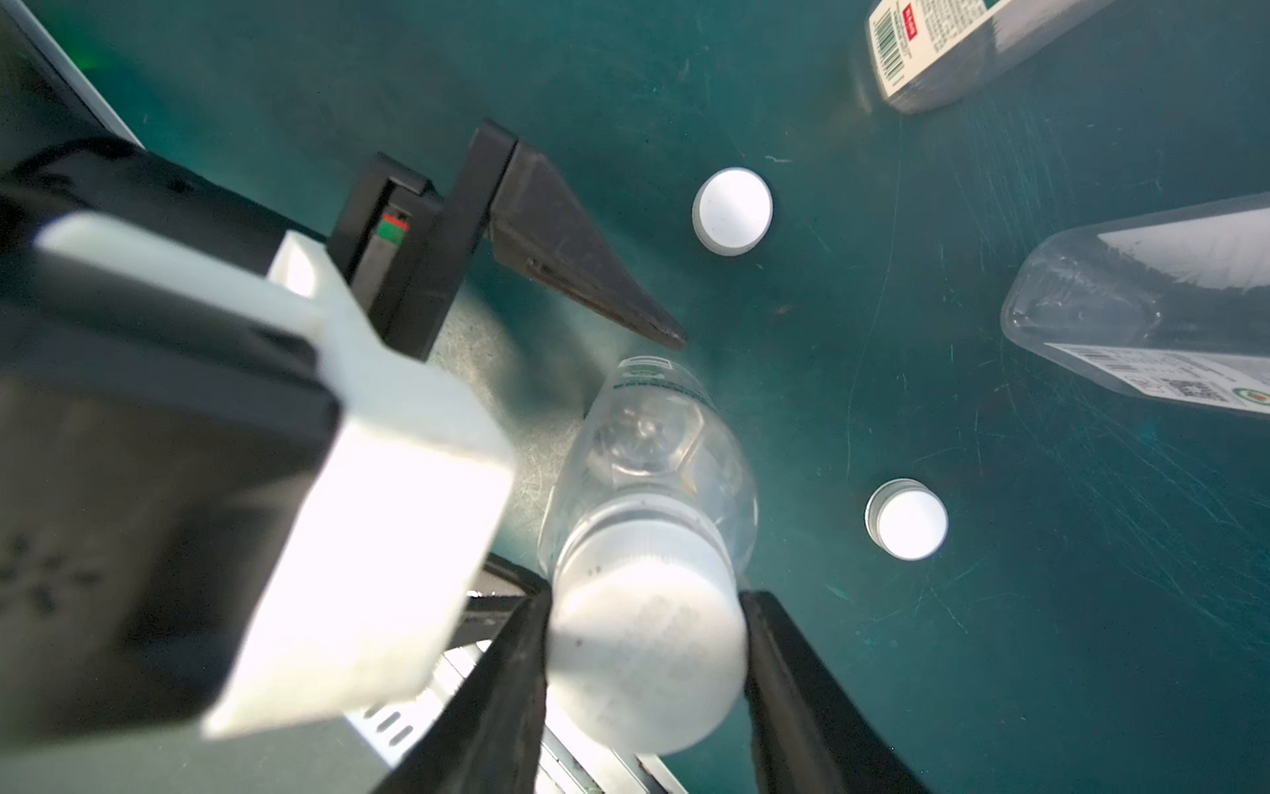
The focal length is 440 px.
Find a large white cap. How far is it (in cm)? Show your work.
Pixel: (645, 630)
Edge pixels: (548, 635), (746, 635)
Span in pixels = 746 − 548 = 198 px
True span ≈ 3.6 cm
Distance from the camera = focal length × true span / span in pixels = 440 × 3.6 / 198 = 8.0 cm
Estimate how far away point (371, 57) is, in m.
0.232
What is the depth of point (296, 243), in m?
0.090
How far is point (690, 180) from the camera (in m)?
0.240
